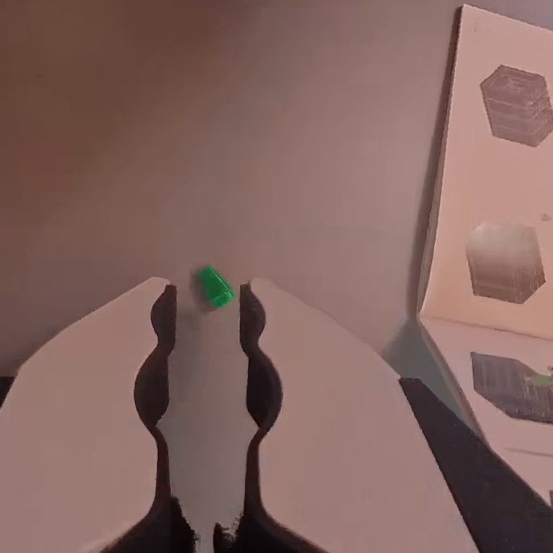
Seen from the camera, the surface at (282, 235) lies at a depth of 17.0 centimeters.
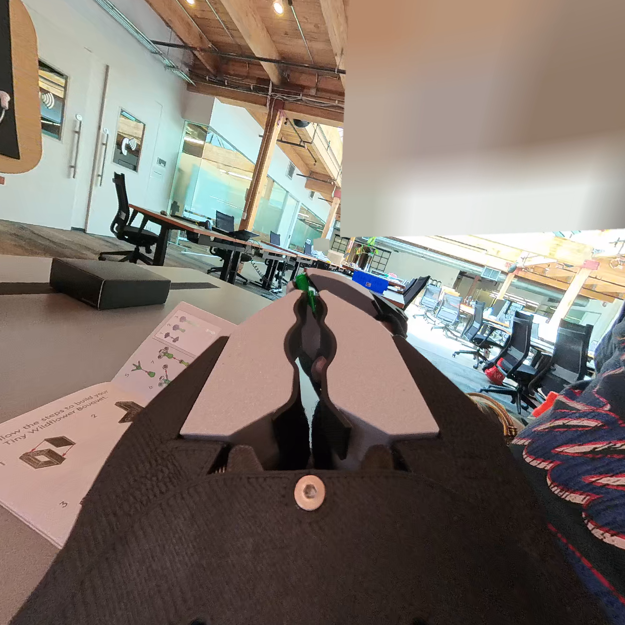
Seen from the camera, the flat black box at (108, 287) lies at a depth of 37.8 centimeters.
